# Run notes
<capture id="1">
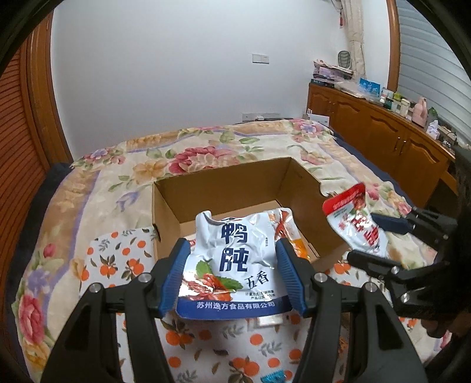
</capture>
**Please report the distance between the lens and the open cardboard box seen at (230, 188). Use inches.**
15.6 inches

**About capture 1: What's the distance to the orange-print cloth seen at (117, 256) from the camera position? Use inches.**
12.7 inches

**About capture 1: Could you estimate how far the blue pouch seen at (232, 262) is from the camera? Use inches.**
4.2 inches

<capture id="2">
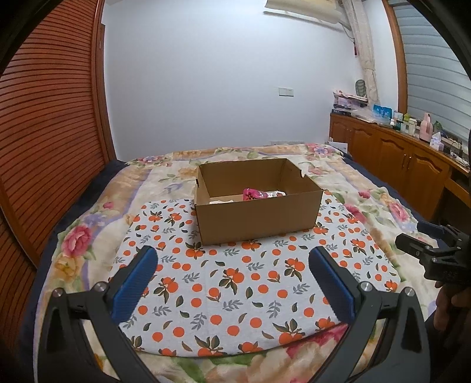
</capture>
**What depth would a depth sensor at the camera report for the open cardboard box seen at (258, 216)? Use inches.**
16.1 inches

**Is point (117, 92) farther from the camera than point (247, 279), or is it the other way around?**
Point (117, 92)

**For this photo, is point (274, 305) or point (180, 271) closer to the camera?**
Point (274, 305)

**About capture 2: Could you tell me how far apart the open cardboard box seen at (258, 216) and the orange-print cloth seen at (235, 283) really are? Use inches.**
6.2 inches

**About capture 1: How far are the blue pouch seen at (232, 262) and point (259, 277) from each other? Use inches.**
0.8 inches

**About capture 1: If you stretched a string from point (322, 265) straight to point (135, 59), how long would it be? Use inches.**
68.5 inches

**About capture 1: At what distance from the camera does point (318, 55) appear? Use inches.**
54.1 inches

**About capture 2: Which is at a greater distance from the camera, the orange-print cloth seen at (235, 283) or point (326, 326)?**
The orange-print cloth seen at (235, 283)

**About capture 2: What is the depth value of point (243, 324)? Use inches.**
10.2 inches

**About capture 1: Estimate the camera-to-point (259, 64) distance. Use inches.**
53.6 inches

